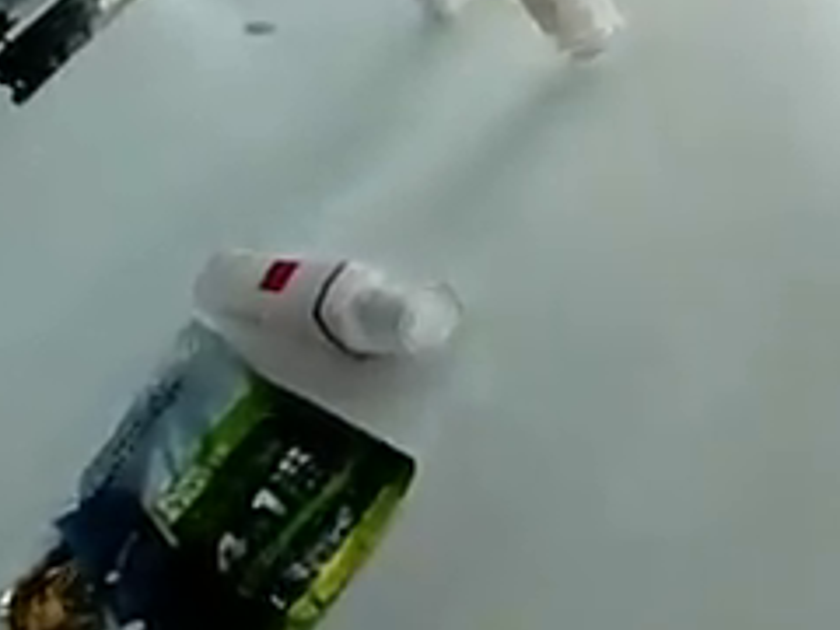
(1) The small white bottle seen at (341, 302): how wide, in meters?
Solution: 0.030 m
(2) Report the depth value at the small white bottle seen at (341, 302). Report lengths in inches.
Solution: 10.2 in
